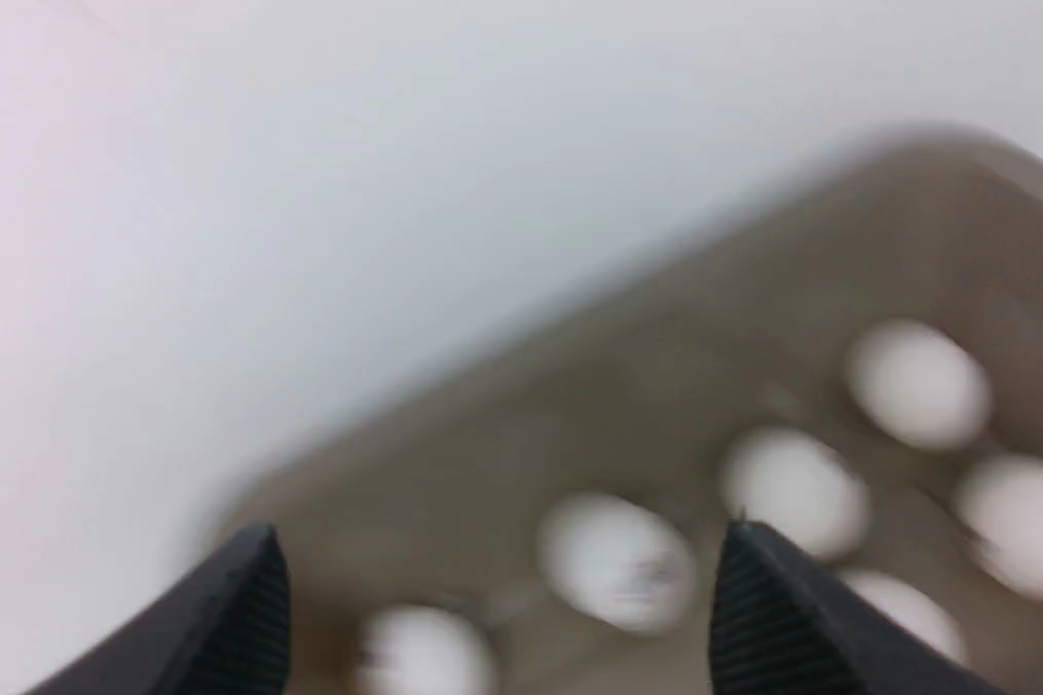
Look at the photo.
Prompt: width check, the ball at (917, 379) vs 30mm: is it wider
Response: yes

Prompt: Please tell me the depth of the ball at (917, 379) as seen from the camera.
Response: roughly 349mm

